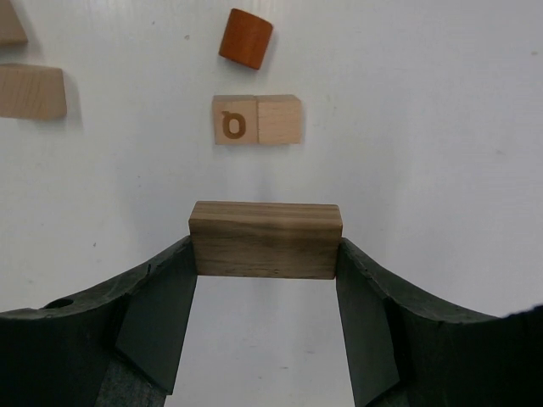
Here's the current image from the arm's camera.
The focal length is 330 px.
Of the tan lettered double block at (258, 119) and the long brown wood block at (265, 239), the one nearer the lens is the long brown wood block.
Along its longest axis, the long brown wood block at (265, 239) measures 5.9 cm.
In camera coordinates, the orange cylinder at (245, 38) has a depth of 20.7 cm.
